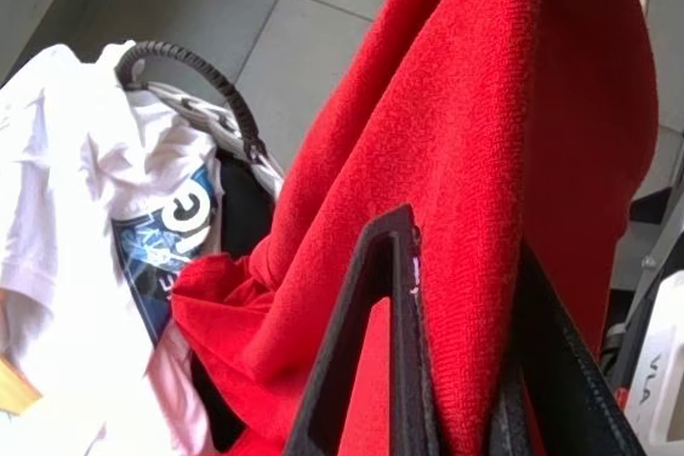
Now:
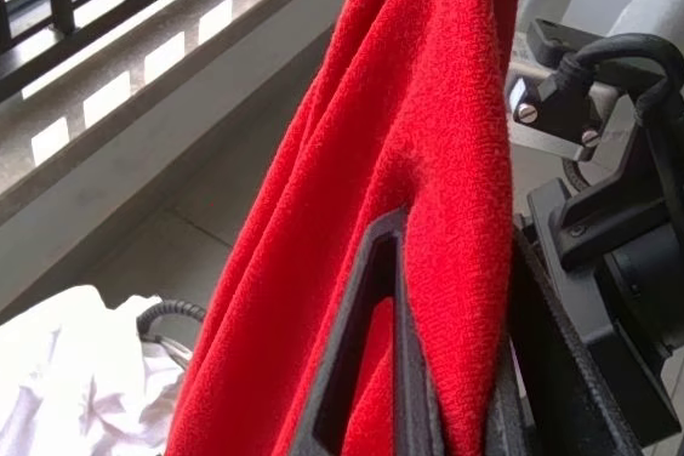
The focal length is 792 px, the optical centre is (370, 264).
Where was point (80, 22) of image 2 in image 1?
out of view
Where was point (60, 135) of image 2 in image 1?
out of view
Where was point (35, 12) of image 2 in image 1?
out of view
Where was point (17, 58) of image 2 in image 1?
out of view
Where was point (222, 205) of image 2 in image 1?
out of view
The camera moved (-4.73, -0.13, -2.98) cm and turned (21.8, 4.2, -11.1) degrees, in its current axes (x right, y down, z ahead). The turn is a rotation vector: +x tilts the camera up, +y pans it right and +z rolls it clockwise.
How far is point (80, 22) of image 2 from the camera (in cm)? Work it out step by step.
Match in image 1: out of view, so can't triangulate
Depth by eye: about 100.2 cm
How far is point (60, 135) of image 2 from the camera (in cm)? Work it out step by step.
Match in image 1: out of view, so can't triangulate
Depth by eye: about 96.9 cm
